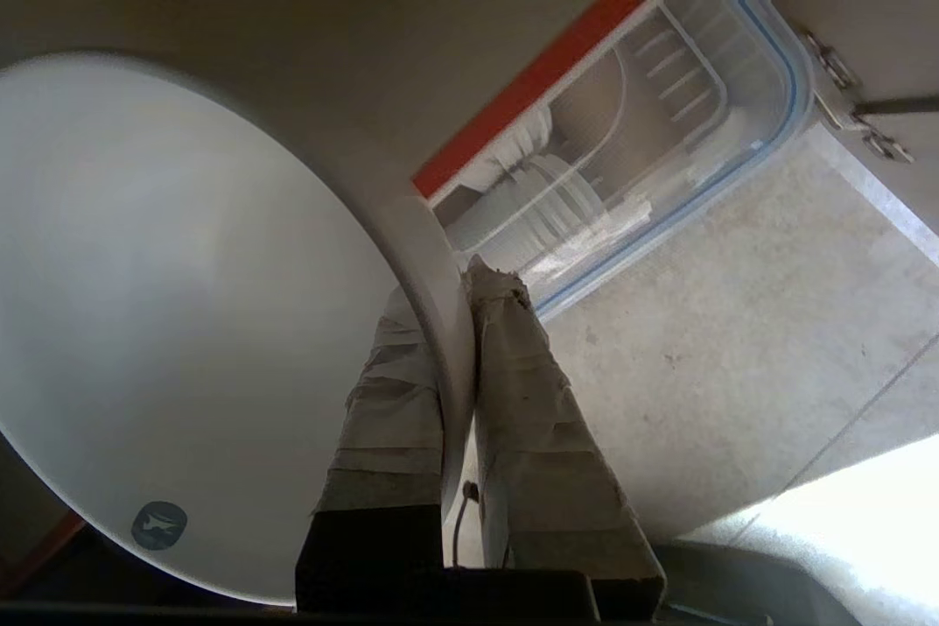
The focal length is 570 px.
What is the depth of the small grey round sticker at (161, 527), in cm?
13.1
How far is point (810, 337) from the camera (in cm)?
58.8
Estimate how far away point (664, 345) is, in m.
0.655
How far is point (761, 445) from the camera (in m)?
0.641
